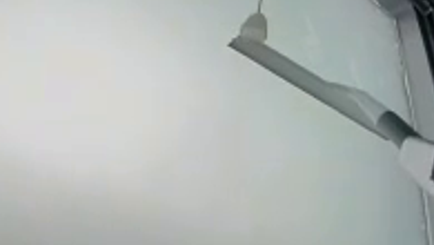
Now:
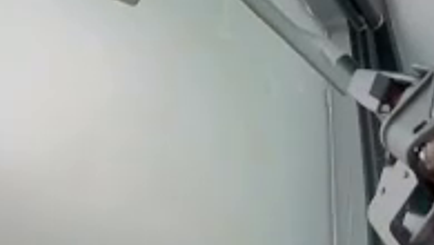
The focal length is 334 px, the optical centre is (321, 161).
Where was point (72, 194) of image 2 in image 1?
[226, 192]
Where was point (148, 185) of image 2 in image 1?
[278, 179]
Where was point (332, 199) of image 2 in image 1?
hidden
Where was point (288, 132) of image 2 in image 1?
hidden
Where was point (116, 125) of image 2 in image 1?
[247, 134]
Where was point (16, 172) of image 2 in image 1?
[183, 180]
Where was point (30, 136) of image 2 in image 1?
[187, 151]
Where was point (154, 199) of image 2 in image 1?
[284, 189]
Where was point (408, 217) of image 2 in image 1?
moved
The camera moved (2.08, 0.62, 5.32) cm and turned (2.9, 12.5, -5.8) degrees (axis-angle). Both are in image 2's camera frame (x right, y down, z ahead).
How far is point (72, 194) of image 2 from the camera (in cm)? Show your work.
Match in image 1: (226, 192)
Lens distortion: too large to triangulate
Estimated depth ≈ 17.0 cm
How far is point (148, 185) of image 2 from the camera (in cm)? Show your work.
Match in image 1: (278, 179)
Lens distortion: too large to triangulate
Estimated depth ≈ 22.0 cm
